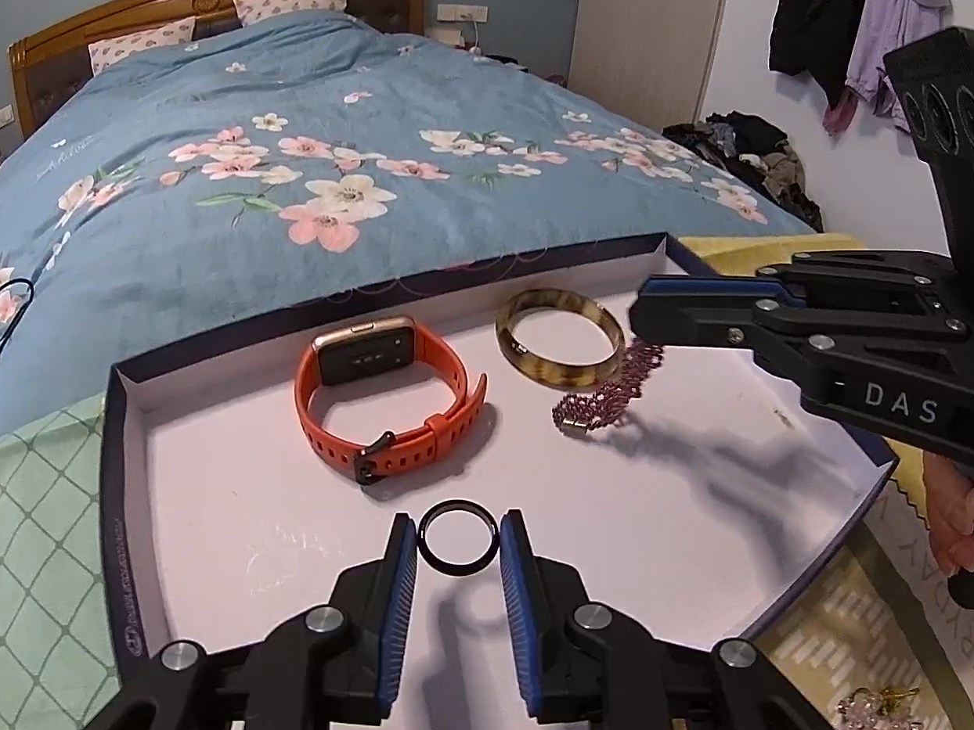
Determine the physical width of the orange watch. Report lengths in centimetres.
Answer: 6.8 cm.
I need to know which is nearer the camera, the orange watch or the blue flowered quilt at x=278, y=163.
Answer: The orange watch.
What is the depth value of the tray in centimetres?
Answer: 16.8 cm.
